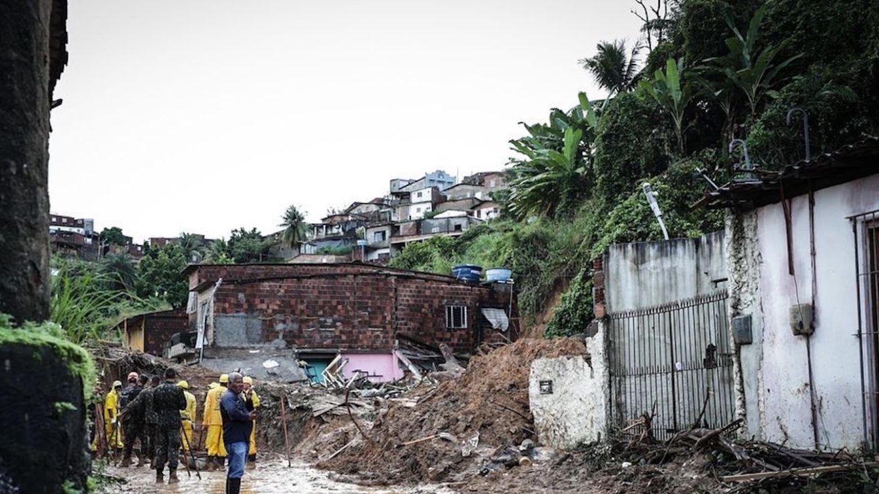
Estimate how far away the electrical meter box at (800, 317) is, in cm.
881.2
